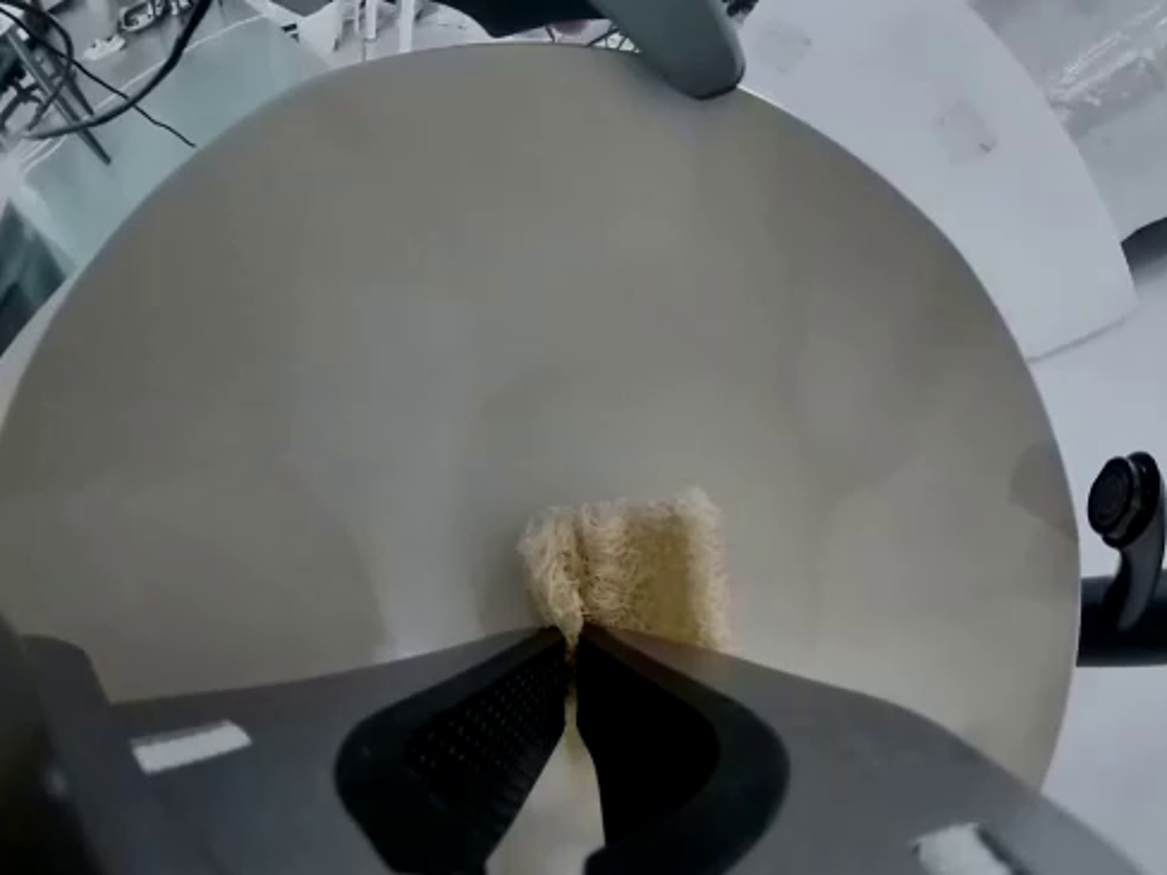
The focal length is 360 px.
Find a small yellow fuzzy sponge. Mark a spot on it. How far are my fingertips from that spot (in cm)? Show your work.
Where the fingertips would meet: at (556, 618), depth ≈ 10.7 cm
Small yellow fuzzy sponge: at (630, 563), depth ≈ 11.7 cm
Ahead = object depth − fingertip depth = 11.7 − 10.7 = 1.0 cm
Right of the fingertips ≈ 2.4 cm
Down from the fingertips ≈ -1.5 cm
Straight-line distance = √(ahead² + right² + down²) = √(1.0² + 2.4² + (-1.5)²) = 3.0 cm
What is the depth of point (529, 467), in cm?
11.1
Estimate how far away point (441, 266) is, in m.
0.105
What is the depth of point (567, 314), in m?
0.113
